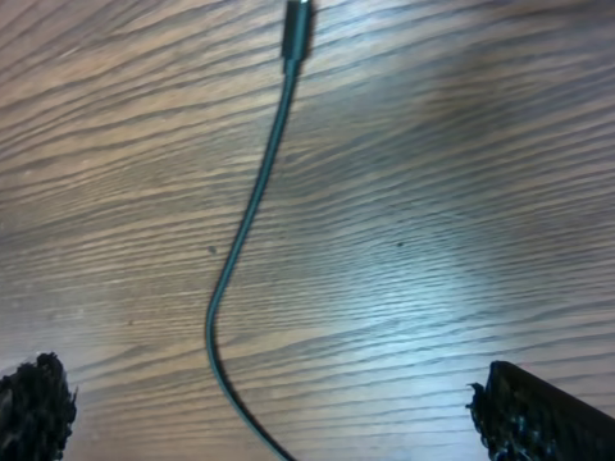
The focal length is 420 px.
What's the additional depth of point (113, 316) compared with point (478, 65)? (Unit: inches) Reply in plain English. 3.9 in farther.
What's the additional depth of point (140, 113) compared with point (592, 131)? (Unit: inches) Reply in plain English. 1.4 in farther.
How far is point (427, 213) from where the picture was taken? (Unit: inches) Reply in plain English. Approximately 7.0 in.
what is distance of point (569, 159) to the camera
(Unit: inches) Reply in plain English. Point (569, 159) sits about 6.2 in away.
distance camera point (588, 311)
(Unit: inches) Reply in plain English. Maybe 7.1 in.
